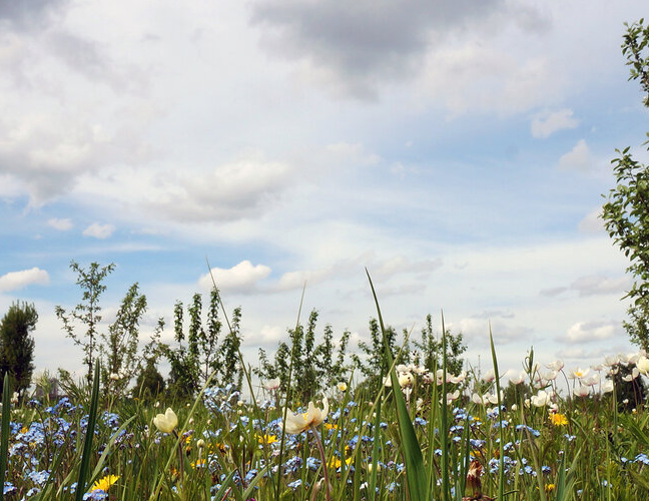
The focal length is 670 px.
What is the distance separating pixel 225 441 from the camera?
9.54 ft

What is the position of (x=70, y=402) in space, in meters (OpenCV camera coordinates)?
(-1.51, 0.91, 4.02)

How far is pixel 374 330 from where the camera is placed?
647 inches

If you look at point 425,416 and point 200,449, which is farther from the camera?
point 425,416

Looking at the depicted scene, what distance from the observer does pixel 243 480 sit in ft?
6.73

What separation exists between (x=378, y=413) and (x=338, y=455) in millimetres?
1242

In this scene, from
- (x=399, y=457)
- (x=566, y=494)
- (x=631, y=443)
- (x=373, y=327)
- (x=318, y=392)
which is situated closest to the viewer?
(x=566, y=494)

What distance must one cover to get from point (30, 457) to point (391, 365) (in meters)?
2.74

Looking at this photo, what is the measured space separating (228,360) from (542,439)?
11897mm

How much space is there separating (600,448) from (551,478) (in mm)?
684

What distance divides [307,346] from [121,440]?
8.39 metres

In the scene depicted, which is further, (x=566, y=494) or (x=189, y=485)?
(x=189, y=485)

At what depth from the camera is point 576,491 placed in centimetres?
224

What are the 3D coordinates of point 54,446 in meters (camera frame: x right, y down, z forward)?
(-1.30, 0.95, 3.23)

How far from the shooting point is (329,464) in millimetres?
2221

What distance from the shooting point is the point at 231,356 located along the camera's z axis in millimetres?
12891

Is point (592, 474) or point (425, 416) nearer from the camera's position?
point (592, 474)

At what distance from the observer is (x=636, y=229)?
779 centimetres

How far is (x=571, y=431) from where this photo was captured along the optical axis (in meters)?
3.63

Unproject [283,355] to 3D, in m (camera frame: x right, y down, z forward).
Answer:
(-1.08, 2.83, 17.85)

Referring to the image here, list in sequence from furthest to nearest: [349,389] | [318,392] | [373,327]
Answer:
[373,327], [318,392], [349,389]

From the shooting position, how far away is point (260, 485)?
6.20 ft

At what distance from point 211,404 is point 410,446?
3350 millimetres
